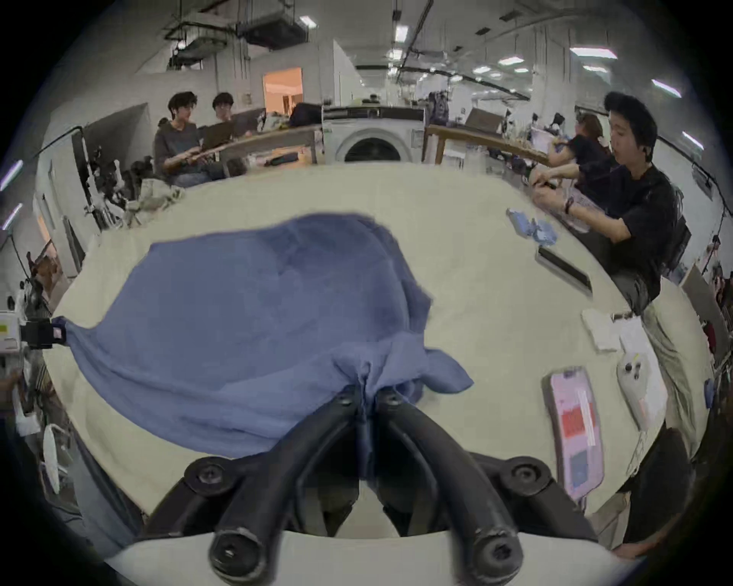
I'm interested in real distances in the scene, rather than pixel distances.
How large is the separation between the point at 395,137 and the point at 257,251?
1122 millimetres

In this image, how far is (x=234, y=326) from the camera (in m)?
0.245

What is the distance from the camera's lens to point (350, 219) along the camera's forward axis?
311 mm

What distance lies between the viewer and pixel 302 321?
251 mm

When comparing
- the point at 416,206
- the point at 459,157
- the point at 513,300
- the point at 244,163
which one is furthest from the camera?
the point at 459,157

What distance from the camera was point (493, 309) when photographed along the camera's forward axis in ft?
0.858

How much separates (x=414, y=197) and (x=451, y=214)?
4.62 inches

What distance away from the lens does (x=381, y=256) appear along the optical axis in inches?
11.38

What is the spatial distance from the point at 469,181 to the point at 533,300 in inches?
24.11

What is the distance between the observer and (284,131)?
963 mm

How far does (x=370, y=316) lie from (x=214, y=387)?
0.196 metres

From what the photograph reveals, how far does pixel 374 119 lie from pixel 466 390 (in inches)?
51.34

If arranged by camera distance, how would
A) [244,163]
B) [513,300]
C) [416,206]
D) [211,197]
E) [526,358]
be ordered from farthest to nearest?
[244,163]
[211,197]
[416,206]
[513,300]
[526,358]

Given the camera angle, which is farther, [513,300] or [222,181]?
[222,181]

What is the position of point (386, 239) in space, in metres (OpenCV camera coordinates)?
(0.029, -0.079, 0.309)

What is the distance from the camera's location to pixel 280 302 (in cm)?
27.3

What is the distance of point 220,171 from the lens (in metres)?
1.299

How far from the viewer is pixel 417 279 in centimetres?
30.0

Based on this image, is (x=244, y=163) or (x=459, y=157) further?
(x=459, y=157)

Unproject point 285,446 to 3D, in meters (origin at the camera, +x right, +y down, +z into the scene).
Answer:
(-0.029, 0.054, 0.061)

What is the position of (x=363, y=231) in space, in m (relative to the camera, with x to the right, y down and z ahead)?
(-0.004, -0.090, 0.306)

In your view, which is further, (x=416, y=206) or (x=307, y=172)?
(x=307, y=172)

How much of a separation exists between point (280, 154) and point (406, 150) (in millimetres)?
1267
